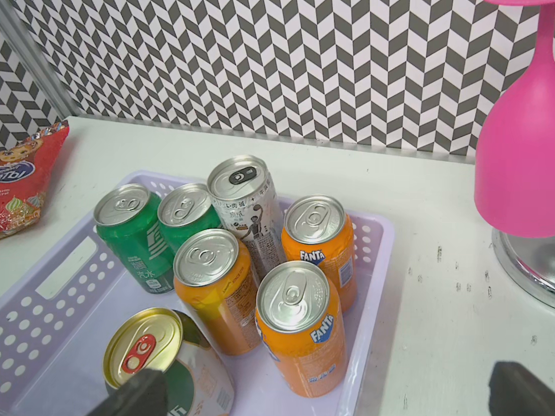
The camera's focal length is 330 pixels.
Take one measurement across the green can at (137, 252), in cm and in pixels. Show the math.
Real size ≈ 11.9 cm
Edges: (121, 186), (147, 291)
Size in pixels = √((147 − 121)² + (291 − 186)²) = 108 px
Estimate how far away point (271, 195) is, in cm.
30.9
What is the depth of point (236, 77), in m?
0.555
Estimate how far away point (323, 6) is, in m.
0.449
